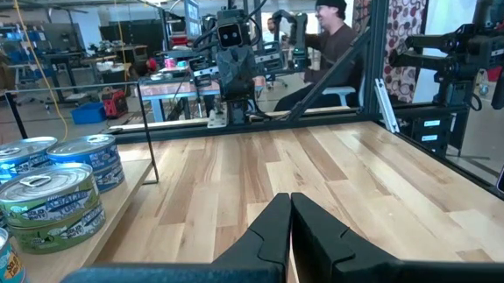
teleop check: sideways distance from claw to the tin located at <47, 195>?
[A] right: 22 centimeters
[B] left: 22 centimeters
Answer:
B
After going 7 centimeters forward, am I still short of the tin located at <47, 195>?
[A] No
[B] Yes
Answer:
B
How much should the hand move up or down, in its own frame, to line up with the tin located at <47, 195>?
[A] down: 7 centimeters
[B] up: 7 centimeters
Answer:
A
